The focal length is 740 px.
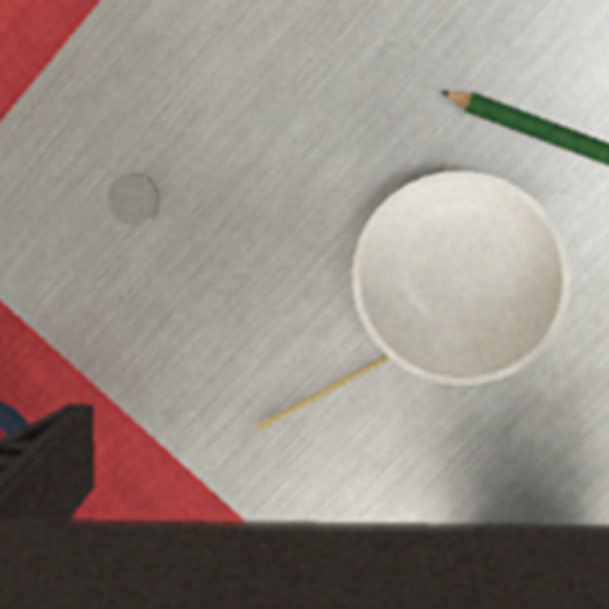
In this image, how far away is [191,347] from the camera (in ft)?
1.142

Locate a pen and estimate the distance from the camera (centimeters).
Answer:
(593,148), 27.7 centimeters

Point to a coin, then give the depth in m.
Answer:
(133,198), 0.332 m

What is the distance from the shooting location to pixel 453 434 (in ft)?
1.097

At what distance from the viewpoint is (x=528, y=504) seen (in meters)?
0.336

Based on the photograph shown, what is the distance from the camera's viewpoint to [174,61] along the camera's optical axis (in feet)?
1.024

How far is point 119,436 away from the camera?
1.213ft

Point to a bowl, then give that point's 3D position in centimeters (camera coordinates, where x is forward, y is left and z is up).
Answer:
[460, 278], at (30.9, -6.6, 1.2)

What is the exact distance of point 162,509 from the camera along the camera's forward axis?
0.375m

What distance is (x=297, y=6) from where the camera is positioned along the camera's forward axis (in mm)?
294
